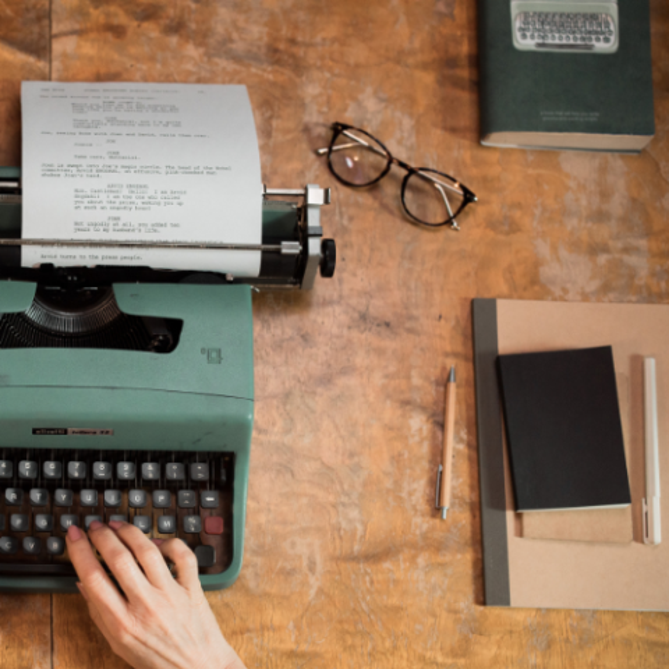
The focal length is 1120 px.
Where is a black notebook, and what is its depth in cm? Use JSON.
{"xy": [563, 429], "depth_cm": 96.6}
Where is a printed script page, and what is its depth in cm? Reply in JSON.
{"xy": [141, 173], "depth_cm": 88.0}
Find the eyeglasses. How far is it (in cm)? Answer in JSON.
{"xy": [416, 186], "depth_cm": 102.9}
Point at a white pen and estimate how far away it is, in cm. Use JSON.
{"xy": [651, 456], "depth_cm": 96.8}
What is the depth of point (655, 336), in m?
1.002
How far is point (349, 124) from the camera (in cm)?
103.1
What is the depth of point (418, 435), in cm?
98.0
